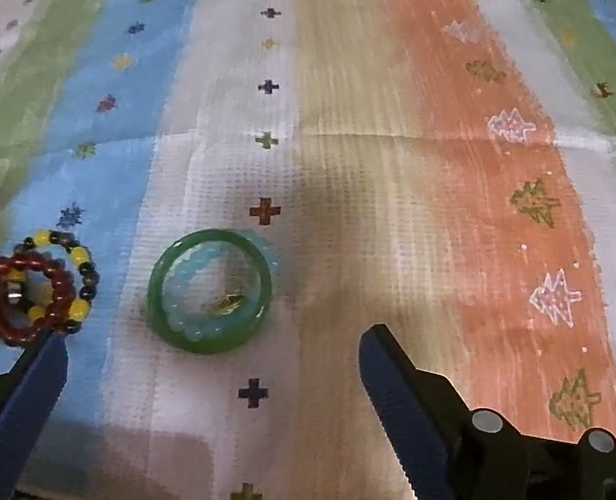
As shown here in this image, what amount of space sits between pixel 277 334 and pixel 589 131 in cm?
30.8

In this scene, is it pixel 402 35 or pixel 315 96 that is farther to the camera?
pixel 402 35

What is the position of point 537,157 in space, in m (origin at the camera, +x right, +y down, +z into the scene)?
(0.176, -0.065, 0.295)

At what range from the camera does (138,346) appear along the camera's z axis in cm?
23.3

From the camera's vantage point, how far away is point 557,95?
331 mm

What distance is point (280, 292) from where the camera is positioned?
24.9 centimetres

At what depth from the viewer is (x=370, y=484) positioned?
19.7cm

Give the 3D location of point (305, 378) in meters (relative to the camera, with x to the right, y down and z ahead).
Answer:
(0.000, 0.067, 0.225)

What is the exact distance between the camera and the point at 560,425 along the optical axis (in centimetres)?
20.8

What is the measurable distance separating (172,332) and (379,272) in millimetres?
124

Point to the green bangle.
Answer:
(211,290)

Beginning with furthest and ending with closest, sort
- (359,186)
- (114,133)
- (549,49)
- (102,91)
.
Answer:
(549,49)
(102,91)
(114,133)
(359,186)

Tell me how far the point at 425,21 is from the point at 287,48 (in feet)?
0.472

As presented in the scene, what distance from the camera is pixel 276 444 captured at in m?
0.209

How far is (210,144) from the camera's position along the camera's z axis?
0.988 feet

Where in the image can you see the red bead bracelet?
[26,294]

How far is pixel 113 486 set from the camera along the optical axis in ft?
0.638

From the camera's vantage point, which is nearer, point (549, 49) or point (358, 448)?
point (358, 448)

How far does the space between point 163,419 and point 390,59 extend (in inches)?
12.56
